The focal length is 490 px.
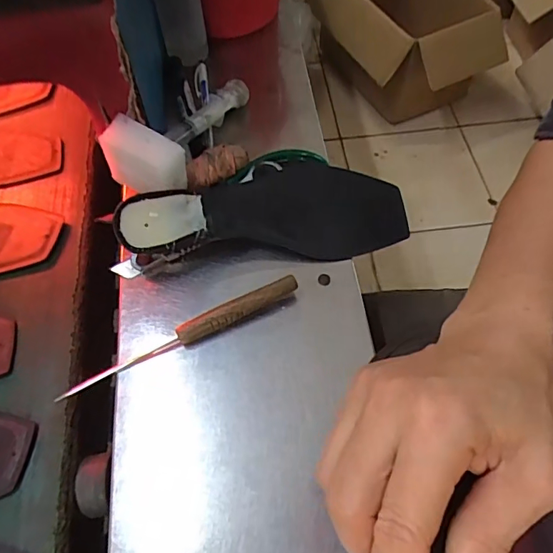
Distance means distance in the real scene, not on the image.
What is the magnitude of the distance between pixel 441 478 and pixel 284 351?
21.4cm

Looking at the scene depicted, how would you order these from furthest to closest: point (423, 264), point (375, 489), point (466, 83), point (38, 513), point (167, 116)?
point (466, 83) → point (423, 264) → point (167, 116) → point (38, 513) → point (375, 489)

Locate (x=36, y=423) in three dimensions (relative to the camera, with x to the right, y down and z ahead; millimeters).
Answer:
(-181, 111, 369)

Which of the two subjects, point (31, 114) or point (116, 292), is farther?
point (31, 114)

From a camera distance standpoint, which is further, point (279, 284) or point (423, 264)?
point (423, 264)

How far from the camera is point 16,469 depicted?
35.0 cm

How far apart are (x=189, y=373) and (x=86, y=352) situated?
95 mm

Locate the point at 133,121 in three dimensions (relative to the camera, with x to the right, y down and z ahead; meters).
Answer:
(-0.116, -0.125, 0.397)

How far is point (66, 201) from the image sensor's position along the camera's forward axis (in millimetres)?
481

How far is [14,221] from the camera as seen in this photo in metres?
0.463

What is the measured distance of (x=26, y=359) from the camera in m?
0.395

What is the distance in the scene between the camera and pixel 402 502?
6.92 inches

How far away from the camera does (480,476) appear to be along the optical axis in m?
0.194

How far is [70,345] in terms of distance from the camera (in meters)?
0.402

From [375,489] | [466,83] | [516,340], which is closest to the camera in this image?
[375,489]

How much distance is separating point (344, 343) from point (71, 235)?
272 millimetres

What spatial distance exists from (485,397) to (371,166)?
5.066ft

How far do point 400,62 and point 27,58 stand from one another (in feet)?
4.517

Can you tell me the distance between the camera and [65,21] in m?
0.337

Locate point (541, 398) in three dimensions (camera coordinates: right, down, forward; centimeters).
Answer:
(10.5, 4.8, 19.5)

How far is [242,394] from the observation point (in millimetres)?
360

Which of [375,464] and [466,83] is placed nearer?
[375,464]

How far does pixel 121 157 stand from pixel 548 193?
31.2cm
